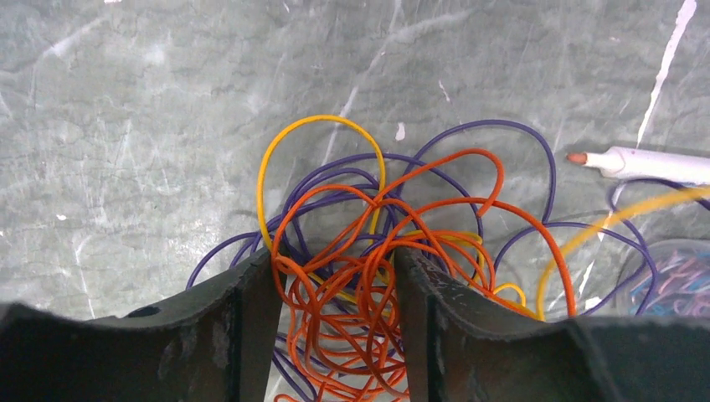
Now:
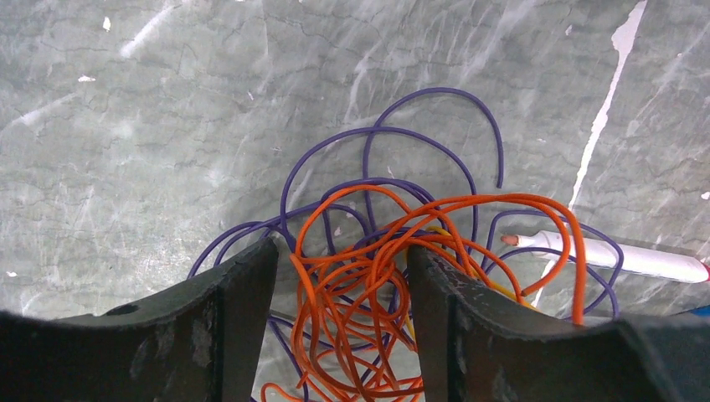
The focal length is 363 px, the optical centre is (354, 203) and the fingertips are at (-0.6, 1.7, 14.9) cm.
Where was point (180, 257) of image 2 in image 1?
[224, 193]
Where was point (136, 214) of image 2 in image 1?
[176, 148]
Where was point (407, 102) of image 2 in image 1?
[458, 4]
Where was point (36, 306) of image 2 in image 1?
[88, 249]
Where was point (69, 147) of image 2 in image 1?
[103, 78]
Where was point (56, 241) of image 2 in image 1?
[100, 181]
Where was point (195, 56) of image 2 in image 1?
out of view
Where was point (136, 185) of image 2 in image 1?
[174, 116]
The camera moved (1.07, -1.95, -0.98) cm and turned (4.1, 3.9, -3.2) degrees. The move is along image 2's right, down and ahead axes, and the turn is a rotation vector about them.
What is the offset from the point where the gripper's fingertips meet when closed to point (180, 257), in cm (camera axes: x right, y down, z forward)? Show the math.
Same point in image 1: (224, 193)
Lens distortion: small
Corrected for the turn = (224, 193) rotated by (-4.1, -3.9, 3.2) degrees = (195, 211)
Disparity in y = 211 − 257 = -46 px
Pixels from centre = 211 − 203 = 8 px
Depth = (focal length × move down − pixels from centre × move ahead) ÷ disparity = (363 × (-1.95) − 8 × (-0.98)) ÷ (-46) = (-707.85 − (-7.84)) ÷ (-46) = -700.01 ÷ (-46) = 15.2 cm
Right of the camera = (x − centre x) × depth ÷ focal length = (180 − 354) × 15.2 ÷ 363 = -7.3 cm
Down from the camera = (y − centre y) × depth ÷ focal length = (257 − 203) × 15.2 ÷ 363 = 2.3 cm
Offset = (right, down, depth) − fingertips = (-7.3, 2.3, 15.2) − (-0.6, 1.7, 14.9) = (-6.7, 0.6, 0.3) cm
If I closed now, would that point be between the fingertips? no
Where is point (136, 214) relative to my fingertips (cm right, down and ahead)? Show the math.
Same point in image 1: (176, 148)
Lens distortion: small
Corrected for the turn = (176, 148) rotated by (-4.1, -3.9, 3.2) degrees = (149, 162)
Disparity in y = 162 − 214 = -52 px
Pixels from centre = 162 − 203 = -41 px
Depth = (focal length × move down − pixels from centre × move ahead) ÷ disparity = (363 × (-1.95) − (-41) × (-0.98)) ÷ (-52) = (-707.85 − 40.18) ÷ (-52) = -748.03 ÷ (-52) = 14.4 cm
Right of the camera = (x − centre x) × depth ÷ focal length = (136 − 354) × 14.4 ÷ 363 = -8.6 cm
Down from the camera = (y − centre y) × depth ÷ focal length = (214 − 203) × 14.4 ÷ 363 = 0.4 cm
Offset = (right, down, depth) − fingertips = (-8.6, 0.4, 14.4) − (-0.6, 1.7, 14.9) = (-8.0, -1.3, -0.5) cm
If I closed now, would that point be between the fingertips? no
